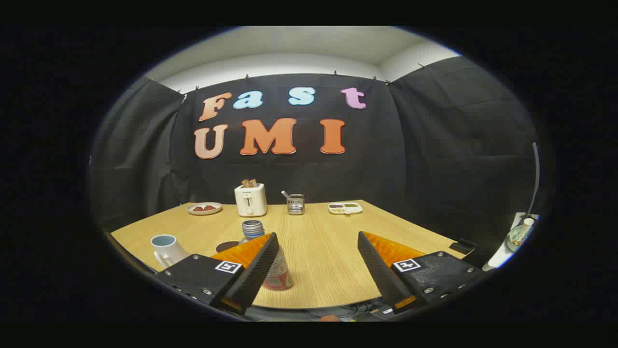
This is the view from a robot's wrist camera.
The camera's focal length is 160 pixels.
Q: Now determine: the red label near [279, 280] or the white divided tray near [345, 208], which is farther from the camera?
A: That's the white divided tray.
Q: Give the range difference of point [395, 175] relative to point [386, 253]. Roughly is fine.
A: Around 35 inches, I think.
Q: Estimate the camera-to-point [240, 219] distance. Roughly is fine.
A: Depth: 26 inches.
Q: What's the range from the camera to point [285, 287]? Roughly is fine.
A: I'd say 8 inches.
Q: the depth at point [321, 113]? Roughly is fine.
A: Looks like 37 inches.
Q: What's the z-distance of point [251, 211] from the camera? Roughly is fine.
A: Approximately 27 inches.
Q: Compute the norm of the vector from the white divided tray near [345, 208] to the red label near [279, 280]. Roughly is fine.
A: The distance is about 23 inches.
